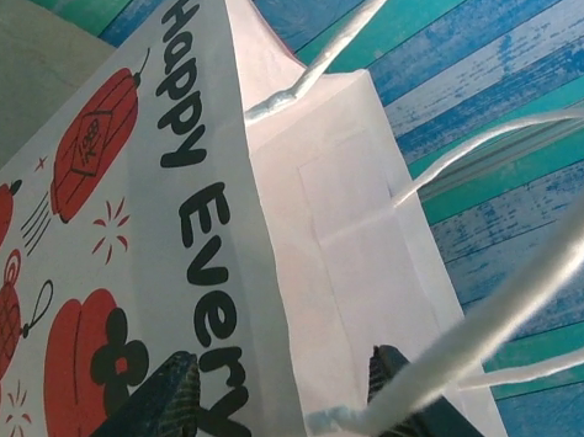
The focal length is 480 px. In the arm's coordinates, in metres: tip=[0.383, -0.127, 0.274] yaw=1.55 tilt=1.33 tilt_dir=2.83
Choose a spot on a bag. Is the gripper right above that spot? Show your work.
Bag: at (152, 229)
Spot straight below the gripper: (262, 380)
Error right in the image ≈ -0.014 m
Error up in the image ≈ 0.048 m
Image right, in the arm's axes = (cos(yaw), sin(yaw)) = (cos(1.55), sin(1.55)) = (0.021, 1.000)
Image up, in the arm's axes = (-sin(yaw), cos(yaw)) = (-1.000, 0.021)
Move = error right × image right + error up × image up = -0.014 × (0.021, 1.000) + 0.048 × (-1.000, 0.021) = (-0.048, -0.013) m
Target = tip + move = (0.383, -0.127) + (-0.048, -0.013) = (0.335, -0.140) m
Length of the move = √((-0.048)² + (-0.013)²) = 0.050 m
Lined up (within 0.02 m)? 0.050 ≥ 0.02, so no
